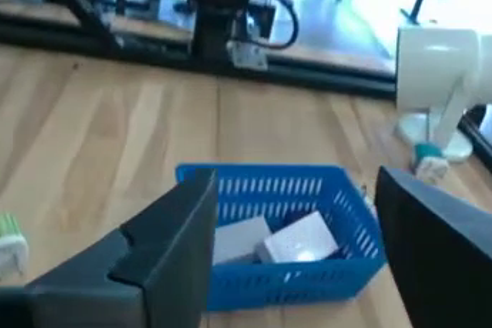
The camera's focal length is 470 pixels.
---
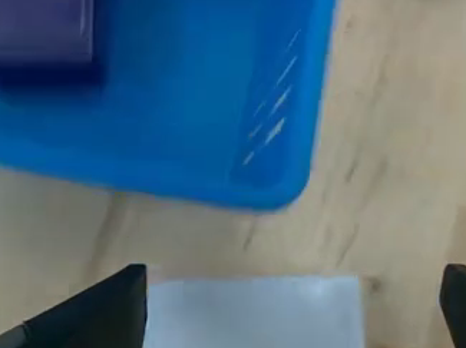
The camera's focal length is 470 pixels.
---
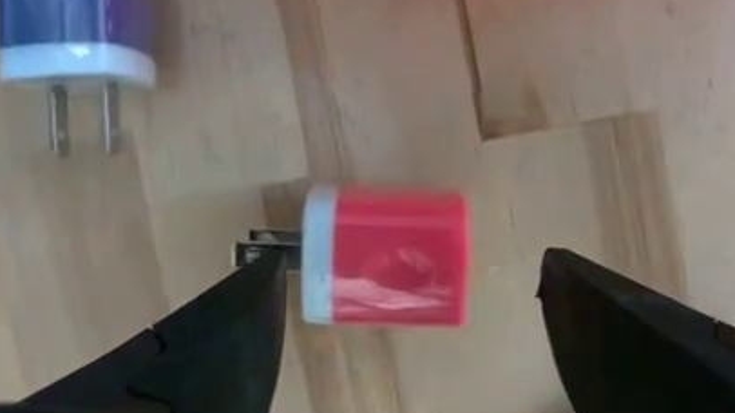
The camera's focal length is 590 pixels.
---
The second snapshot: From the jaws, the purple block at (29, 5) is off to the left as seen in the photo.
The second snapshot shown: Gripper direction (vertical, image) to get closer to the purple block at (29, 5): up.
